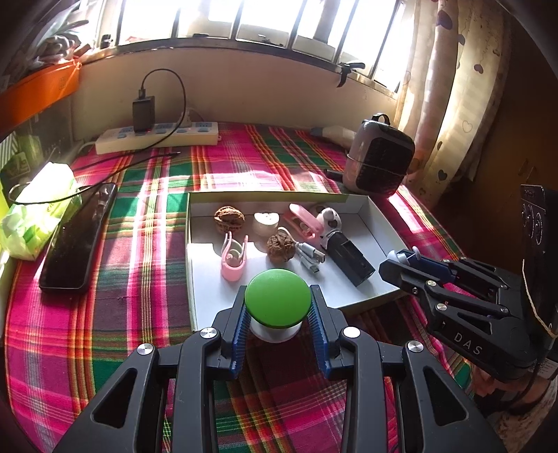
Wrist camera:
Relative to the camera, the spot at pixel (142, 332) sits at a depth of 13.6 cm.
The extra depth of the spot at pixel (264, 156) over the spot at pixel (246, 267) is 17.4 cm.
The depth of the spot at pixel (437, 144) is 64.0 cm.
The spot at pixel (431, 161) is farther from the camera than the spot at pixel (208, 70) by 35.4 cm.
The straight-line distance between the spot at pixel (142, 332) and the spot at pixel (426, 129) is 64.3 cm.
